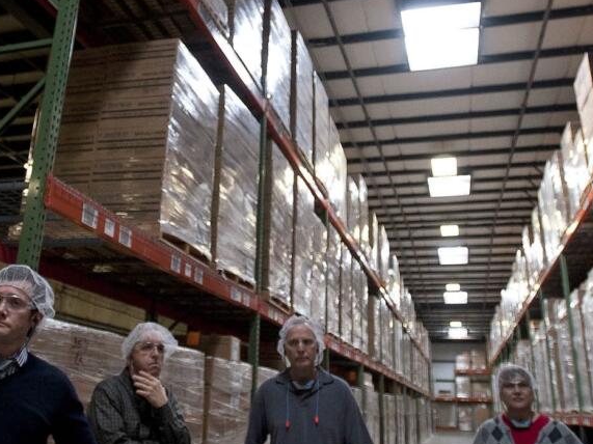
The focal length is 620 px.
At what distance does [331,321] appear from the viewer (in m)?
8.28

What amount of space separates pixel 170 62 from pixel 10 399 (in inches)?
98.4

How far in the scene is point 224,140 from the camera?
476cm

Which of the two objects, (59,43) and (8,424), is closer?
(8,424)

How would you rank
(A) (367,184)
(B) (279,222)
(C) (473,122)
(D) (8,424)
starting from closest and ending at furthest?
(D) (8,424), (B) (279,222), (C) (473,122), (A) (367,184)

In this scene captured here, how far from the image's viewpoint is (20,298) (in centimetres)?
212

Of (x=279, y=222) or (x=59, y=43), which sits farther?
(x=279, y=222)

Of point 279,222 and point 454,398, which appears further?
point 454,398

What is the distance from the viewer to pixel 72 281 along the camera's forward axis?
4.16m

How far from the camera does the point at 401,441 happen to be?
15714 mm

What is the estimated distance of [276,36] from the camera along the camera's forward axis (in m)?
6.45

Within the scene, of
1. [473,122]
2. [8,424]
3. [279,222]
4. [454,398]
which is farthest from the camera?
[454,398]

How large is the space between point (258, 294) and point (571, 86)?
7.32m

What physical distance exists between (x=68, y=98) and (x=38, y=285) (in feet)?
7.72

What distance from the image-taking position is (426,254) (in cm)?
2011

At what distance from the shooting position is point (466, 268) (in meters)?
21.7

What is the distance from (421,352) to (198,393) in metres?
20.1

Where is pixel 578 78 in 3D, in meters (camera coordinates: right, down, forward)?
(3.55, -1.83, 7.82)

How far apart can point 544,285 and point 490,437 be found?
10.0m

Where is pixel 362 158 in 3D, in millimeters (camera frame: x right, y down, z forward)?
(1349, -1335, 12739)

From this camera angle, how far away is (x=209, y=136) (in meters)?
4.44

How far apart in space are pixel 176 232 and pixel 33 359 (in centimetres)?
164

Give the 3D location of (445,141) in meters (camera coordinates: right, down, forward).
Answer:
(2.92, -1.62, 12.30)
